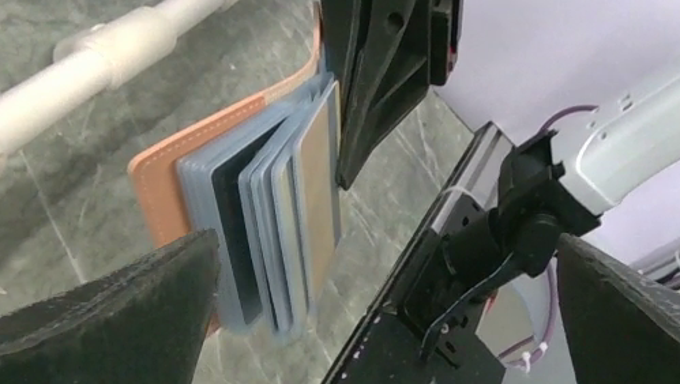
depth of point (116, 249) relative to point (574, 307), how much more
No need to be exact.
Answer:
22 centimetres
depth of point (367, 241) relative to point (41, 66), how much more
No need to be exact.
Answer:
10 centimetres
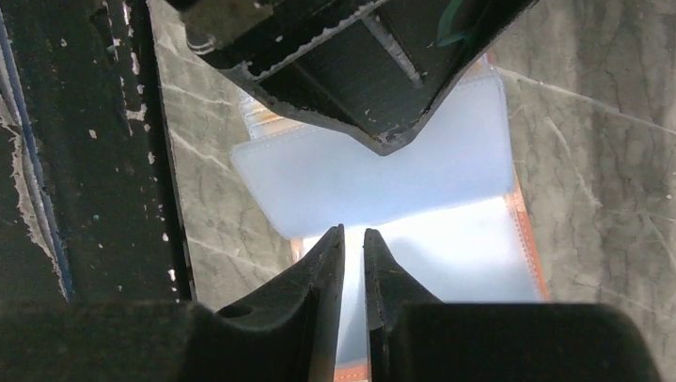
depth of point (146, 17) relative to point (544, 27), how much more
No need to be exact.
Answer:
3 centimetres
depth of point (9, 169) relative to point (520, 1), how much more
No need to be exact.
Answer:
13 centimetres
